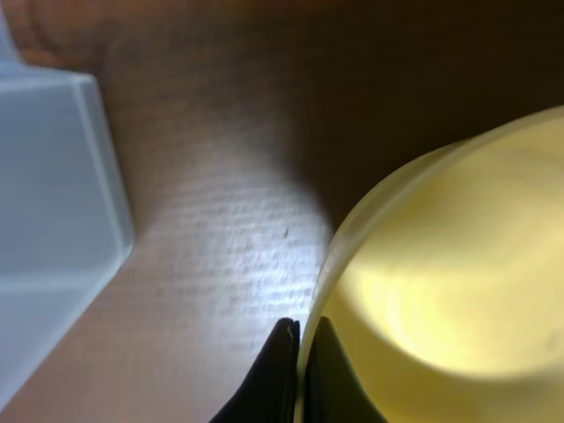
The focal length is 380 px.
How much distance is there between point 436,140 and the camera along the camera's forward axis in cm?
10.7

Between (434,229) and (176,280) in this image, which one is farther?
(176,280)

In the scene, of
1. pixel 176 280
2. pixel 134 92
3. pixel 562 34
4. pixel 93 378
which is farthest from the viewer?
pixel 93 378

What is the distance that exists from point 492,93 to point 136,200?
0.372 feet

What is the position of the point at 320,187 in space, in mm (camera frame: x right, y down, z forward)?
(12, -7, 118)

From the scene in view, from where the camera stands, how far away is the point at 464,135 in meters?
0.106

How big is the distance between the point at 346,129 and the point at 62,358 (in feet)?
0.483

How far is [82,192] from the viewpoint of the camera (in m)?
0.131

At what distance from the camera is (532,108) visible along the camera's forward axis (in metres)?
0.100

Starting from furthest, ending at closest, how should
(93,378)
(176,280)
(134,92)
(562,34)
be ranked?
1. (93,378)
2. (176,280)
3. (134,92)
4. (562,34)

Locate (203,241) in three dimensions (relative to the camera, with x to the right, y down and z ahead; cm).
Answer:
(-2.6, 1.0, 13.1)

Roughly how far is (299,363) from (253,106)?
7.2cm

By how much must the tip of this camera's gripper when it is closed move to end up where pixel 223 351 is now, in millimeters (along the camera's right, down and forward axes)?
(-26, 19, 51)

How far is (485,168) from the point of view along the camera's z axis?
0.334ft

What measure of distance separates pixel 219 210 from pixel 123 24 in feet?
0.201

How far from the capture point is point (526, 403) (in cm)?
11.6

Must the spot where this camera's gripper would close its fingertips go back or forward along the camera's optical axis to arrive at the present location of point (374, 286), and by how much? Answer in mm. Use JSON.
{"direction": "forward", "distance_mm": 20}

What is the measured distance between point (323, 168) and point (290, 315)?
0.055 metres

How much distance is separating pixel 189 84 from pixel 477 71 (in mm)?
81

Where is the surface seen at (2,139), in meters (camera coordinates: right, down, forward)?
(-0.092, -0.024, 0.129)

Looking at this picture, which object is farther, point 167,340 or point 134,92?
point 167,340

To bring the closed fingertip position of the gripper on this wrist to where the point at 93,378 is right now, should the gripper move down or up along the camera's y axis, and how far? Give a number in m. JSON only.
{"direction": "down", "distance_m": 0.036}

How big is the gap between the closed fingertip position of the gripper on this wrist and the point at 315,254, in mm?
38

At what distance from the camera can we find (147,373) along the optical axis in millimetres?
156

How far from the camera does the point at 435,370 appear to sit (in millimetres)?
121

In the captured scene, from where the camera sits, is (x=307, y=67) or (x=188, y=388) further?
(x=188, y=388)

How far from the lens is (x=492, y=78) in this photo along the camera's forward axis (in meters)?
0.099
